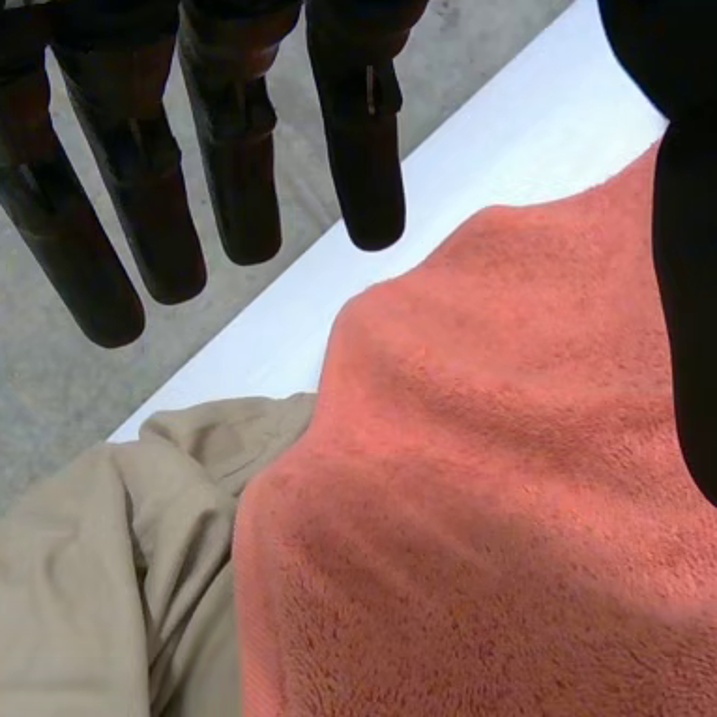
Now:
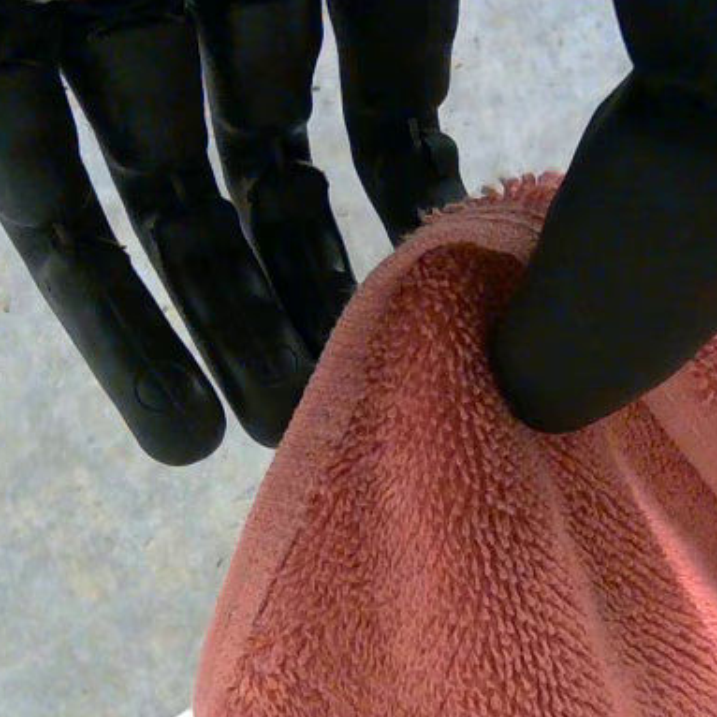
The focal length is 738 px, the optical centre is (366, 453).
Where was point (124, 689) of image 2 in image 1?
[3, 452]
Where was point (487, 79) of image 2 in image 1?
out of view
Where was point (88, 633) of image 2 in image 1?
out of view
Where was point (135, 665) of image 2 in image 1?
[9, 423]
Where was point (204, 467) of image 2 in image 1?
hidden
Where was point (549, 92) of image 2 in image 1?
out of view
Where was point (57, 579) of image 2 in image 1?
out of view
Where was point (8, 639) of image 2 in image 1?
out of view
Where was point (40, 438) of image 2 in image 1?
out of view
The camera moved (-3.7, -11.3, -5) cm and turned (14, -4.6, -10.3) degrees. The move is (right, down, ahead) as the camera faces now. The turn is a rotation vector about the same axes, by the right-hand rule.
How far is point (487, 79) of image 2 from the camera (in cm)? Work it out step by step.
Same point in image 1: out of view, so can't triangulate
Estimated depth ≈ 69.3 cm
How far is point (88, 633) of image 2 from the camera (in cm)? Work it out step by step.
Same point in image 1: out of view, so can't triangulate
Estimated depth ≈ 62.3 cm
